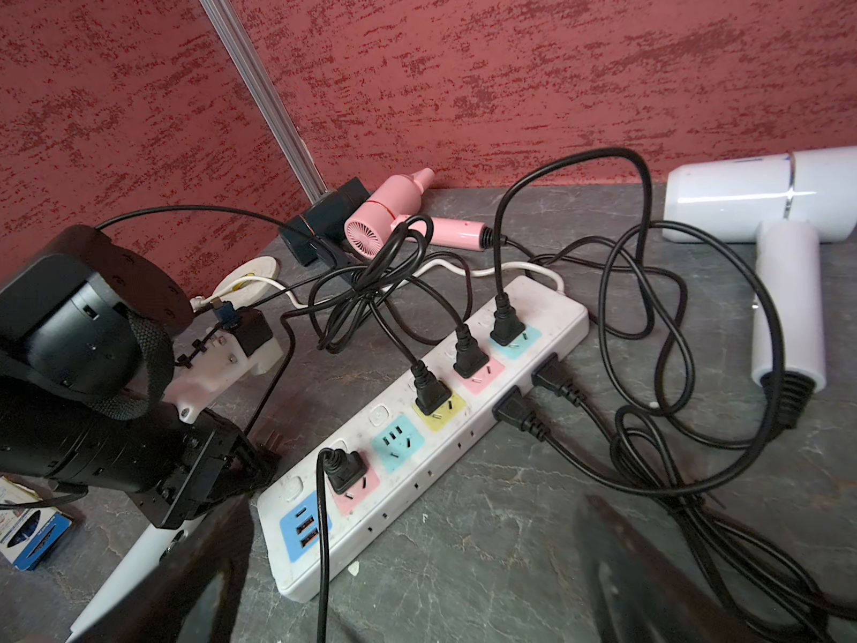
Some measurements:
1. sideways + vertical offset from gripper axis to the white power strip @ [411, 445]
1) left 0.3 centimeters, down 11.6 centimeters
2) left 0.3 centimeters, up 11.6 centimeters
1)
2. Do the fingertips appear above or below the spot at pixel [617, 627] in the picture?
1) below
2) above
2)
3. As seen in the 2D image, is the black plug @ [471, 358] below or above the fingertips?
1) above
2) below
1)
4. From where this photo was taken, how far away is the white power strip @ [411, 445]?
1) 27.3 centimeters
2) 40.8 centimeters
1)
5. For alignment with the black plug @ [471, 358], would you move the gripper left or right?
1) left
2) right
2)
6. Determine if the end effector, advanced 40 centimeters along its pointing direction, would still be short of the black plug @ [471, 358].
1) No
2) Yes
1)
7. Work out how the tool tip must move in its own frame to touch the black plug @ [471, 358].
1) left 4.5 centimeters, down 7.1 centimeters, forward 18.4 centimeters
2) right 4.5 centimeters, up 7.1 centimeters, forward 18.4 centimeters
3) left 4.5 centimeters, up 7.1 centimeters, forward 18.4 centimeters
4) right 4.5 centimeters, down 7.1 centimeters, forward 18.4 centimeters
4)
